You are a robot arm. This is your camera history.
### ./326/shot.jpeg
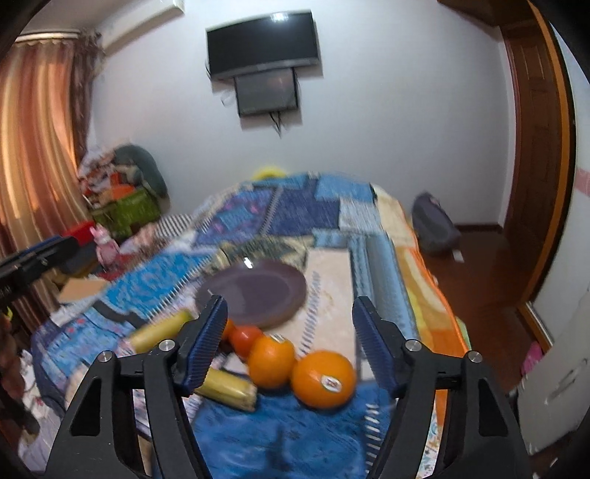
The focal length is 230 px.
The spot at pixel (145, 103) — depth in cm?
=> 129
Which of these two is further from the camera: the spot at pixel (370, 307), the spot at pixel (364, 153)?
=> spot at pixel (364, 153)
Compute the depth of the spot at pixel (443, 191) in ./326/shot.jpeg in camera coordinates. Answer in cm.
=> 145
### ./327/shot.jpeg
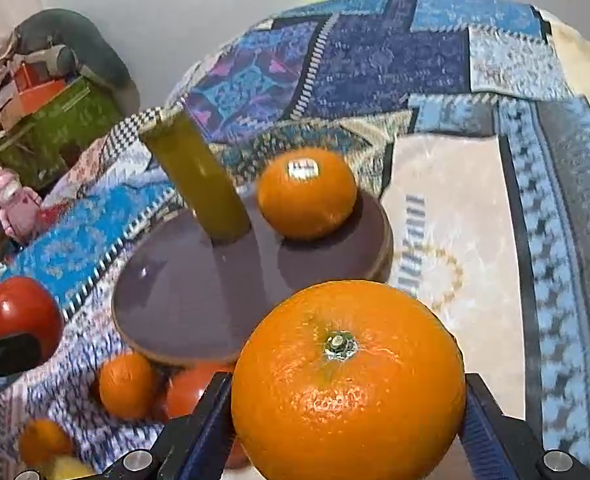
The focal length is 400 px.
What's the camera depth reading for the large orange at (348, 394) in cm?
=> 8
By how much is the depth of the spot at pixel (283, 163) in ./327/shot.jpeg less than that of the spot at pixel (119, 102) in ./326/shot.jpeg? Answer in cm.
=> 100
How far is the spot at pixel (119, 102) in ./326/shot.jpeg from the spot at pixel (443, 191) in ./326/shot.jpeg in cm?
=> 280
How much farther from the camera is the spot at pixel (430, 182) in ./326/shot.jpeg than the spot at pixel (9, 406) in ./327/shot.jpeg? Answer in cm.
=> 121
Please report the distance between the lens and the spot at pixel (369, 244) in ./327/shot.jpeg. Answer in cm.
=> 24
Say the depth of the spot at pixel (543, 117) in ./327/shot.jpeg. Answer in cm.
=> 28
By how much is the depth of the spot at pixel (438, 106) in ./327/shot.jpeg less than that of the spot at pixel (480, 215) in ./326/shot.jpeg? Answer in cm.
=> 110
